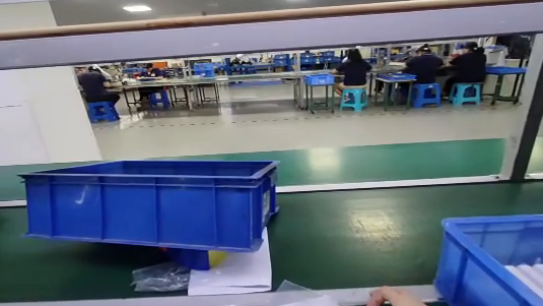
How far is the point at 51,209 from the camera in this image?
592 millimetres

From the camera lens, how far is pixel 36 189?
0.590 meters

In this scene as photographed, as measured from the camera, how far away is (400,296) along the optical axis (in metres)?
0.474

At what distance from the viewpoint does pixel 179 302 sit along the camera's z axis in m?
0.550

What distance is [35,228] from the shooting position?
1.992 feet

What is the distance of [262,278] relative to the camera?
601 millimetres
